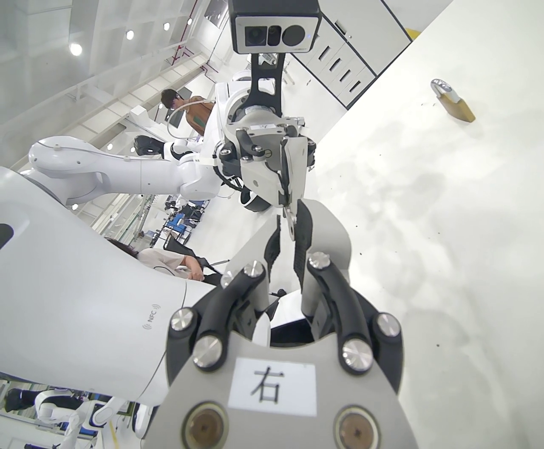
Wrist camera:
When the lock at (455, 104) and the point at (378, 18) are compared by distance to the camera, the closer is the lock at (455, 104).
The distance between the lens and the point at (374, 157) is 36 cm.
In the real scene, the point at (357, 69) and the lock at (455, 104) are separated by 215 cm, point to point.
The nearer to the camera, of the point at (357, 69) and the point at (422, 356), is the point at (422, 356).
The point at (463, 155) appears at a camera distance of 23 cm.
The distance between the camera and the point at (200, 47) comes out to 532 cm.
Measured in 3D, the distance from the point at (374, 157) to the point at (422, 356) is 29 cm.
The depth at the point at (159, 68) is 519 cm.
